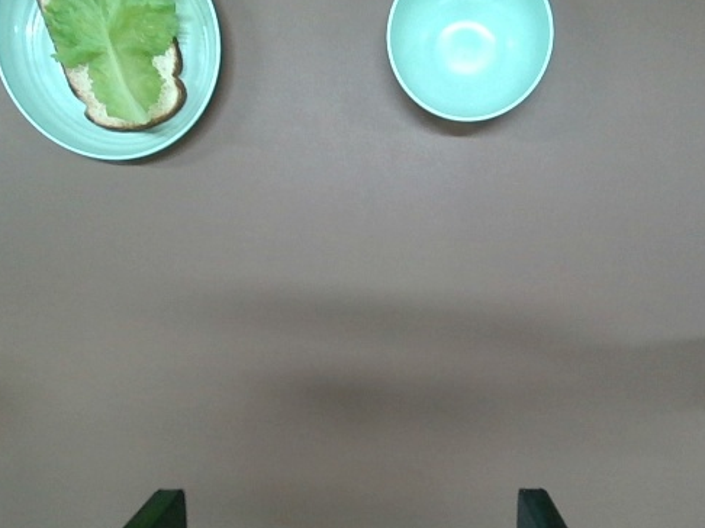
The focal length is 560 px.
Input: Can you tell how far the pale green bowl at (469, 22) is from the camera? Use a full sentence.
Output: The pale green bowl at (469, 22) appears at a camera distance of 489 millimetres.
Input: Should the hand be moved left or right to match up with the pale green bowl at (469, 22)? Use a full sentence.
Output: To line up with the pale green bowl at (469, 22), the gripper must shift right.
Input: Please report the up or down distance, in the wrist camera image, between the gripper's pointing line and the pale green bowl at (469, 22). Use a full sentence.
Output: In tool coordinates, the vertical delta from the gripper's pointing axis to the pale green bowl at (469, 22) is 266 millimetres up.
